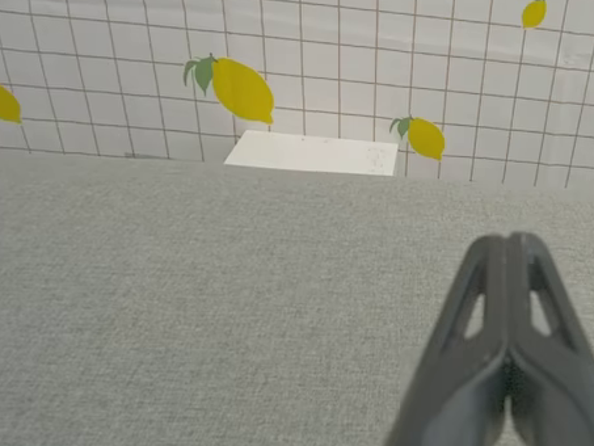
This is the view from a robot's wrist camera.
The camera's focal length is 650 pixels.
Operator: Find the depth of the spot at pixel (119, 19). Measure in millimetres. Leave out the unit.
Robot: 912
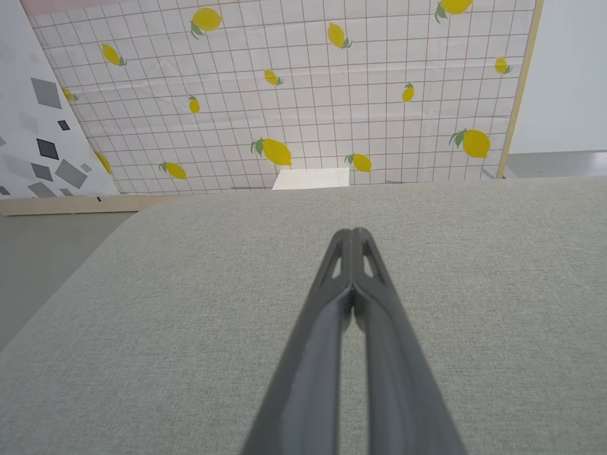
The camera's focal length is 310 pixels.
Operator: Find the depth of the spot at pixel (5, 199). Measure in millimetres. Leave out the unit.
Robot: 1232
